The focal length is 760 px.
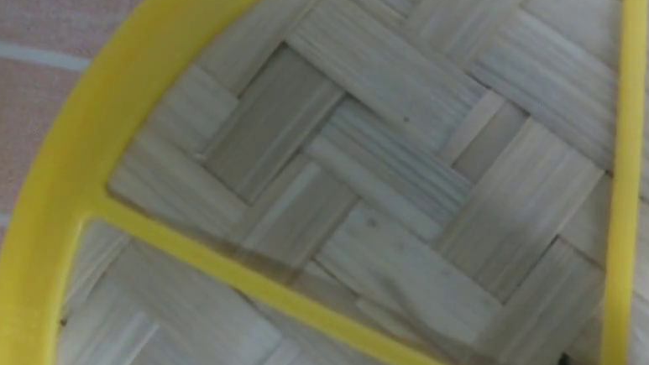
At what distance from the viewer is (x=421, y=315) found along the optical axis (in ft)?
0.483

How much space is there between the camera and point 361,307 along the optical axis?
14.9cm

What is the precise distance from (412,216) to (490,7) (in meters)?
0.045

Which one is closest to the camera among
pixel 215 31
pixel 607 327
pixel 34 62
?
pixel 607 327

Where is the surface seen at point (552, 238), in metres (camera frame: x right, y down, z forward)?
(0.044, 0.011, 0.146)

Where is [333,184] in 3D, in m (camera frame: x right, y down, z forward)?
(0.002, 0.000, 0.154)

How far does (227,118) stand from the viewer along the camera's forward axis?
0.521 feet

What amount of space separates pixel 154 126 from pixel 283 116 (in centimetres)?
2.7

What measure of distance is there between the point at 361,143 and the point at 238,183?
26 millimetres

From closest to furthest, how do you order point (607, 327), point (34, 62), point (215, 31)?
point (607, 327) < point (215, 31) < point (34, 62)

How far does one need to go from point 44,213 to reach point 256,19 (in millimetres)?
60

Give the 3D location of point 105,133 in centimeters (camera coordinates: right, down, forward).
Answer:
(-4.6, -1.0, 16.0)

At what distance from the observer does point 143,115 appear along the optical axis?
161mm

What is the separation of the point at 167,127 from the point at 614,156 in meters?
0.090

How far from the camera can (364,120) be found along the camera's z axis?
155mm

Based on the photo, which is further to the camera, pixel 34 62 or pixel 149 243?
pixel 34 62

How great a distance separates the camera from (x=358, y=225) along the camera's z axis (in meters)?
0.152

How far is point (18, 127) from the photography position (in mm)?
196

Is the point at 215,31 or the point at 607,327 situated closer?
the point at 607,327

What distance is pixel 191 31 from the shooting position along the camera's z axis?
0.161 metres

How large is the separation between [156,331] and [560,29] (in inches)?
4.00

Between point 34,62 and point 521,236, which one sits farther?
point 34,62

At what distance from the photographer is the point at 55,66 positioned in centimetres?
19.7
